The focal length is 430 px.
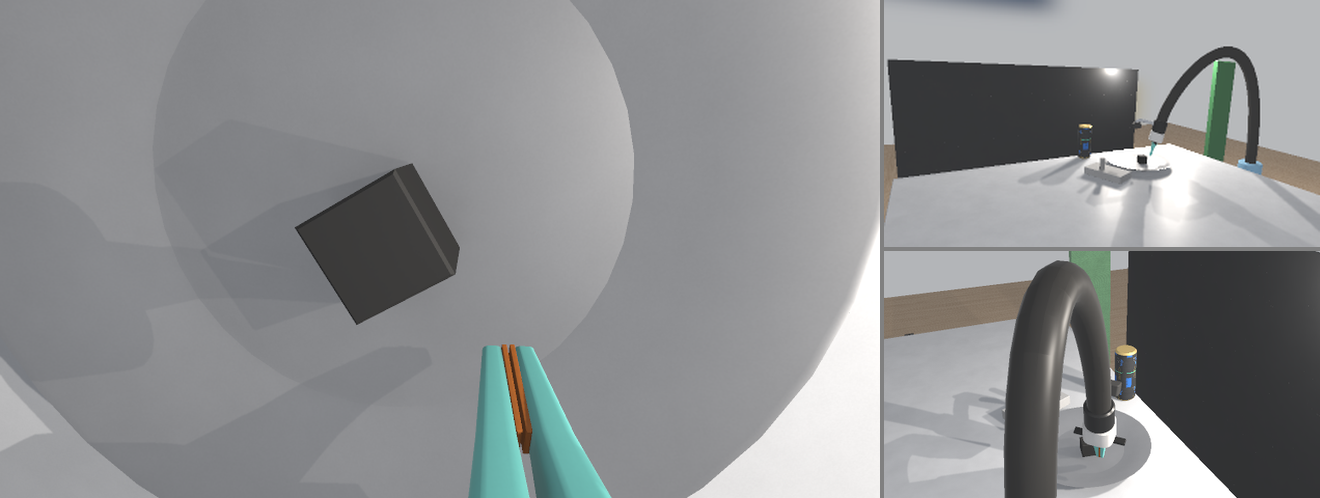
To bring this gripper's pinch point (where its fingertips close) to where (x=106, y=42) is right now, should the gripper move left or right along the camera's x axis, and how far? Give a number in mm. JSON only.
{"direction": "left", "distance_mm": 117}

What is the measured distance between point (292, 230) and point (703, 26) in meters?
0.131

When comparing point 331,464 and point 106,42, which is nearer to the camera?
point 106,42

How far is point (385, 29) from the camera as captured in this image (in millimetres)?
123

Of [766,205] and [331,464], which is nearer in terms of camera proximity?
[766,205]

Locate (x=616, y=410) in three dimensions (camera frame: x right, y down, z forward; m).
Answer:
(0.057, 0.052, 0.137)

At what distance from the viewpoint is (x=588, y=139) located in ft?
0.410

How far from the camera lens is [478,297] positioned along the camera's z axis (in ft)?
0.459

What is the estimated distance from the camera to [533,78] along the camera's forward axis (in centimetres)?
12.2

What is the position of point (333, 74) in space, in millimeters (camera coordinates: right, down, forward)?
(-32, -52, 127)

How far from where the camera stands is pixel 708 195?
4.75 inches

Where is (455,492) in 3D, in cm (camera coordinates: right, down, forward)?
(0.5, 8.5, 14.8)

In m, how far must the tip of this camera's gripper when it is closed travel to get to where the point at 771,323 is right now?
0.075

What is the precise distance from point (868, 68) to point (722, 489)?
14.1 centimetres

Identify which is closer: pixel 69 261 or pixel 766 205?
pixel 766 205

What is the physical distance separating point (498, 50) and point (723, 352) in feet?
0.361

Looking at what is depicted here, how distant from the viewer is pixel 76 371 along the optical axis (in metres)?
0.143

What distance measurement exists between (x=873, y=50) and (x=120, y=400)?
23.7 cm

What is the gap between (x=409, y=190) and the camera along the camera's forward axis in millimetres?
105

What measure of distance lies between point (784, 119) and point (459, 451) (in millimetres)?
138

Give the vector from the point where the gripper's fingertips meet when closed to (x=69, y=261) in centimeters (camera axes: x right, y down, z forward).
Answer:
(-14.0, -2.6, 2.0)

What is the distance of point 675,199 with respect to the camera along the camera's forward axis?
12.4 cm

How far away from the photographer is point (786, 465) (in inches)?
5.89

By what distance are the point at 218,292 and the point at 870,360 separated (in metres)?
0.218

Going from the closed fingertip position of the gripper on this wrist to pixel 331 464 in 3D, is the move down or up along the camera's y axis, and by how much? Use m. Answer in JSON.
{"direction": "down", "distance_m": 0.048}
